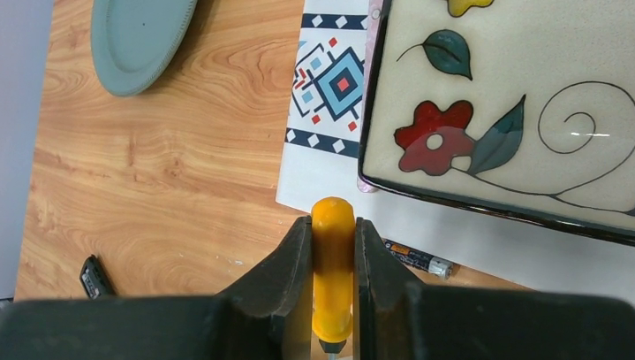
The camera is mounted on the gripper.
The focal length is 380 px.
<question>Which object, pixel <417, 151> or pixel <26, 240>, has more distance to the camera?</question>
<answer>pixel <26, 240></answer>
<question>For the log: distance between pixel <26, 240> and pixel <417, 151>? I need it in mm. Number only.</question>
<answer>668</answer>
<question>Tell me the distance from the viewpoint to pixel <213, 65>. I need it in mm. Number only.</question>
<answer>339</answer>
<question>Checking: how far is pixel <49, 108> from my camera right now? I need it in mm. Number only.</question>
<answer>593</answer>
<question>Pixel <124, 210> is it farther from camera than pixel <424, 144>? Answer yes or no.</question>
<answer>yes</answer>
<question>Find the distance between pixel <388, 53> and the camera. I need it in mm. Number only.</question>
<answer>202</answer>
<question>What is the true 3D distance from pixel <424, 144> to pixel <213, 65>? I need it in mm. Number only.</question>
<answer>224</answer>
